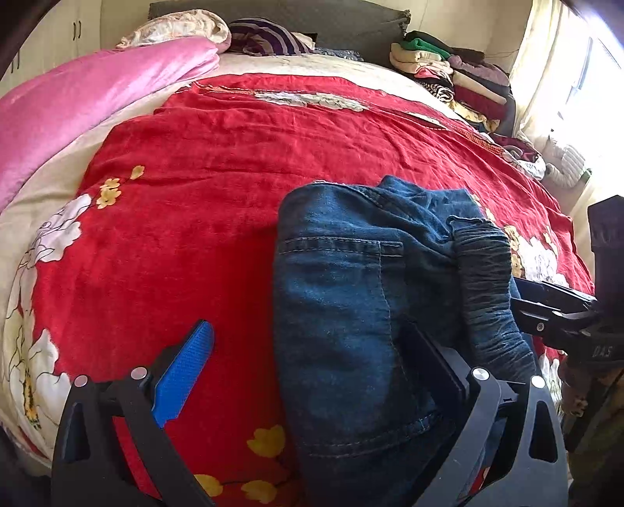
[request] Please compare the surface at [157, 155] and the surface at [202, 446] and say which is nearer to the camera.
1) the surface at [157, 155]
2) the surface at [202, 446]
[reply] 2
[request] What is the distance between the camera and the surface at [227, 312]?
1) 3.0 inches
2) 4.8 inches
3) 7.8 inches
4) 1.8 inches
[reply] 2
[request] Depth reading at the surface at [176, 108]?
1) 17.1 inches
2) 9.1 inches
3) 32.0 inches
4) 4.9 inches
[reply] 2
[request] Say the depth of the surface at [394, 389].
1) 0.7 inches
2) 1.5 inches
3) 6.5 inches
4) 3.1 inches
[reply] 4
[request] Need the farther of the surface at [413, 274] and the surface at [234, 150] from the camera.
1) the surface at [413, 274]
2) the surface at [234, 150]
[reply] 2
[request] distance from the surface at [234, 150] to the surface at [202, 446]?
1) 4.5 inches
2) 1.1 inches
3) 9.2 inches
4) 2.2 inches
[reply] 3
